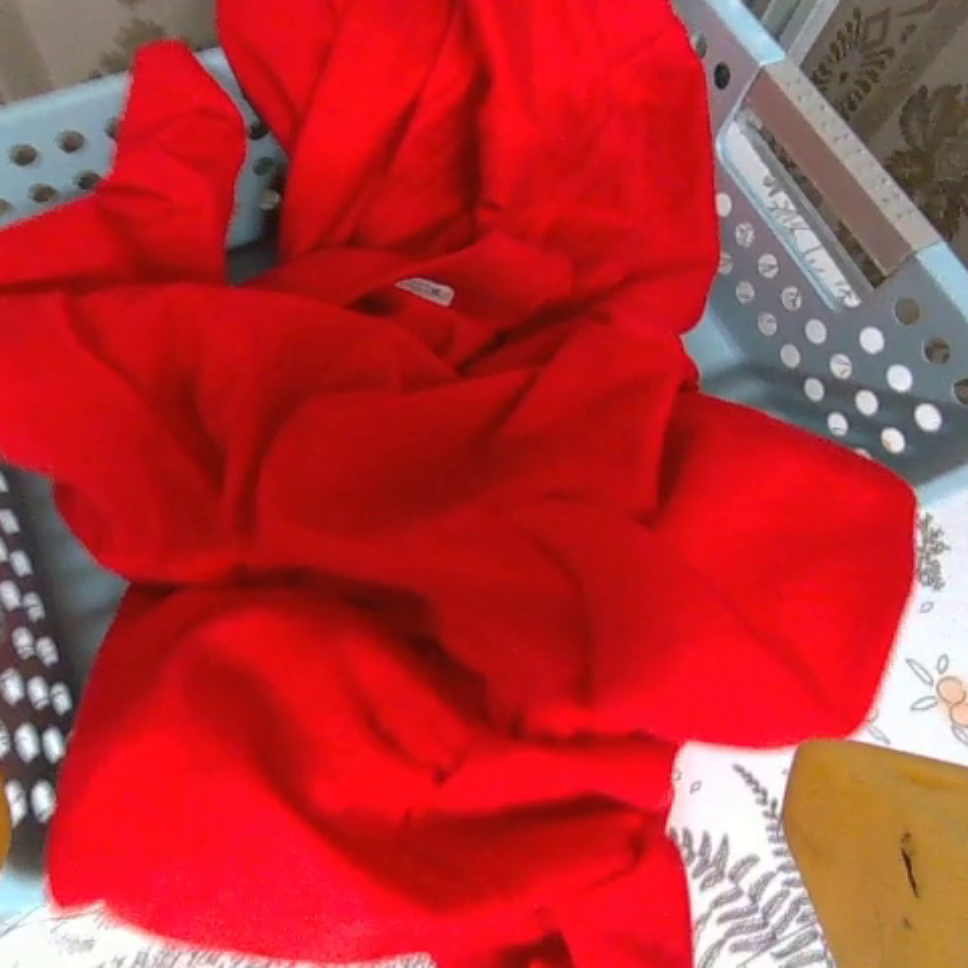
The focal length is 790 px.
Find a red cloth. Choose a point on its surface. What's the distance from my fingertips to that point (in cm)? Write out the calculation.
Where the fingertips would meet: pixel (397, 783), depth ≈ 9.3 cm
Red cloth: pixel (454, 555), depth ≈ 15.9 cm
Forward = object depth - fingertip depth = 15.9 - 9.3 = 6.6 cm
Right of the fingertips ≈ 1.2 cm
Down from the fingertips ≈ -2.1 cm
Straight-line distance = sqrt(forward^2 + right^2 + down^2) = sqrt(6.6^2 + 1.2^2 + (-2.1)^2) = 7.0 cm
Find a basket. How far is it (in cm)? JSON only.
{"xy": [902, 368], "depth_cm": 23.9}
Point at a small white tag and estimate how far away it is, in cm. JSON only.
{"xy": [428, 291], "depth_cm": 23.2}
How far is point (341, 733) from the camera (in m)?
0.161
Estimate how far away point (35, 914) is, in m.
0.224
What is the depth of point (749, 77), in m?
0.258
